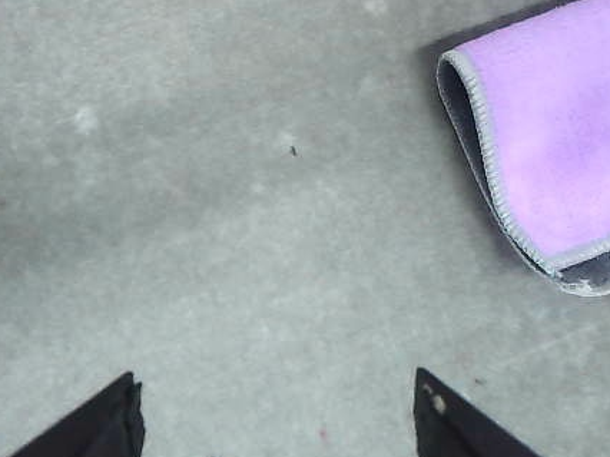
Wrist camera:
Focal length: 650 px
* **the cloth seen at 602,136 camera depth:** 283 mm
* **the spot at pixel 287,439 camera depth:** 257 mm
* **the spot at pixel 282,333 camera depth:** 260 mm
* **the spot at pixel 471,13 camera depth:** 288 mm
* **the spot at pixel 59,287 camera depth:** 240 mm
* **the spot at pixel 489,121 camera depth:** 264 mm
